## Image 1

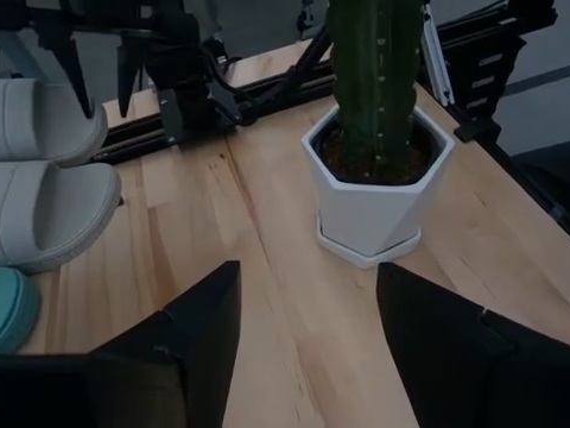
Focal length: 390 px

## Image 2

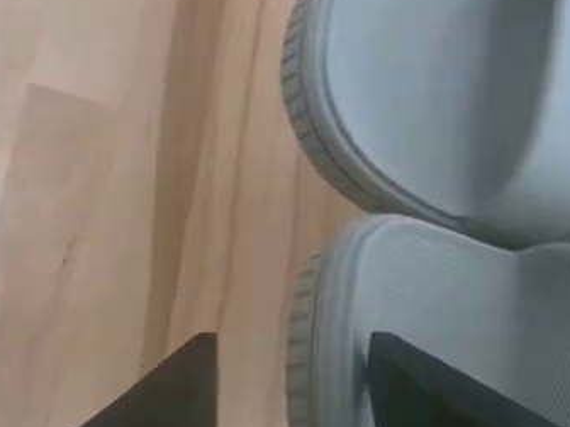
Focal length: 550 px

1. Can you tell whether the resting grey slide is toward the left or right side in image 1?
left
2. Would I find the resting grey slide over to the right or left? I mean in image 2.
right
